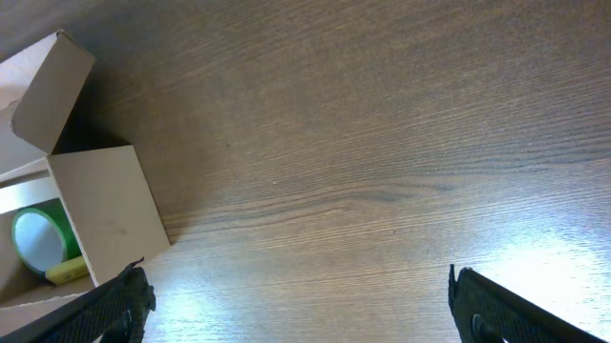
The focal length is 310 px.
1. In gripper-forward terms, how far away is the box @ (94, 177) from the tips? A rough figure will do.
Roughly 207 mm
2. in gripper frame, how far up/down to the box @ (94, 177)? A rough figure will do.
65 mm down
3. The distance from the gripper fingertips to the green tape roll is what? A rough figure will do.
Roughly 415 mm
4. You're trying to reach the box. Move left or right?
Left
